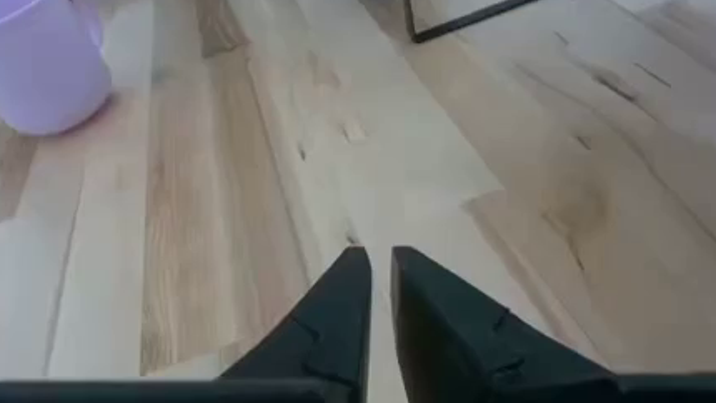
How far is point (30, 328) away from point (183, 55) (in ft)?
0.83

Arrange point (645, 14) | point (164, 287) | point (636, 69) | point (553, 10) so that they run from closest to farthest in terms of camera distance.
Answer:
point (164, 287) → point (636, 69) → point (645, 14) → point (553, 10)

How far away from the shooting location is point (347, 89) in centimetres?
33.7

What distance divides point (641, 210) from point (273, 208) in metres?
0.17

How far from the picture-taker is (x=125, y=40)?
1.572 ft

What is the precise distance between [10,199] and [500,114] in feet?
1.01

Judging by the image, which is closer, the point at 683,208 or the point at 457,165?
the point at 683,208

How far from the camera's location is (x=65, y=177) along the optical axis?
0.34m

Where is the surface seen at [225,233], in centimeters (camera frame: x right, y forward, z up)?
(-6.7, 27.0, -1.6)

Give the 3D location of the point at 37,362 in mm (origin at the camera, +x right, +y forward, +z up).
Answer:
(-145, 238, -73)

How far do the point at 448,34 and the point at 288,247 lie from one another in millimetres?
191

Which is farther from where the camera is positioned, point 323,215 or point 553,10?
point 553,10

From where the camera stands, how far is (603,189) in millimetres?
237

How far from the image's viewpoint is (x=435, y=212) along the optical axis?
249mm

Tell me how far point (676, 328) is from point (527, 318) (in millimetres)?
47

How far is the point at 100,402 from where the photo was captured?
1.33 inches

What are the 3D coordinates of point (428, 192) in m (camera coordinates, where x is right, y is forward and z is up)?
(0.033, 0.258, 0.005)

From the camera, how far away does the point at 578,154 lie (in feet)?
0.83

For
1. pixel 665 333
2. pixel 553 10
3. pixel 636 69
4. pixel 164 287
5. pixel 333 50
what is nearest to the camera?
pixel 665 333

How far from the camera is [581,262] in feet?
0.70

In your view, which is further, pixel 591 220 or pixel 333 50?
pixel 333 50

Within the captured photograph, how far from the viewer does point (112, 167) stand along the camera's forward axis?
336 millimetres
